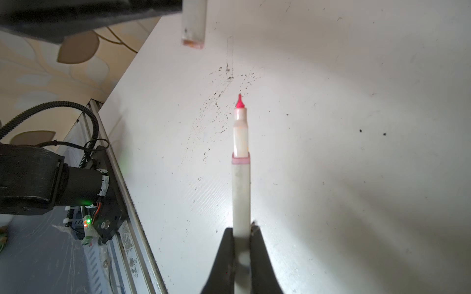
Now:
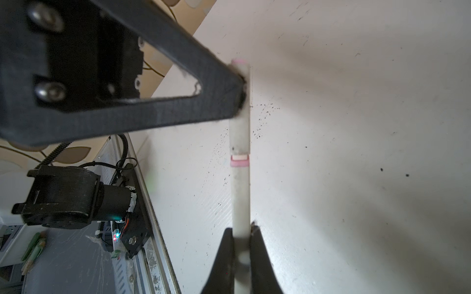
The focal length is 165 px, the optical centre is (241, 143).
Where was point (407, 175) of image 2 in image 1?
[384, 134]
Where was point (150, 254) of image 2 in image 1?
[125, 237]
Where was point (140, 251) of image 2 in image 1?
[114, 236]
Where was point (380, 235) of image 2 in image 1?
[358, 193]
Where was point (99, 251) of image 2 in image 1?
[69, 240]
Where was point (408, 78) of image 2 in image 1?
[387, 39]
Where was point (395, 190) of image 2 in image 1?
[373, 149]
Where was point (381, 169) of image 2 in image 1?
[360, 130]
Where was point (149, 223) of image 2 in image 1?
[124, 206]
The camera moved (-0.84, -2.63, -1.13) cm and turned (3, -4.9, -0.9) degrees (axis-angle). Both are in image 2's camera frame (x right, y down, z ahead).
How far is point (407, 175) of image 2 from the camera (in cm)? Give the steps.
In image 1: (384, 134)
Lens distortion: small
With the camera's turn undone = (384, 134) rotated by (-3, 4.9, 0.9) degrees = (411, 145)
Parallax in y = 145 - 175 = -30 px
Pixels from centre = 145 - 143 = 2 px
Depth = (focal length · move down - pixels from centre · move ahead) / parallax = (165 · (-2.63) - 2 · (-1.13)) / (-30) = (-433.95 - (-2.26)) / (-30) = -431.69 / (-30) = 14.4 cm
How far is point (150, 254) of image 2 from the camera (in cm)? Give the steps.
In image 1: (125, 237)
Lens distortion: small, but non-square pixels can throw off triangulation
Depth by eye ≈ 28.9 cm
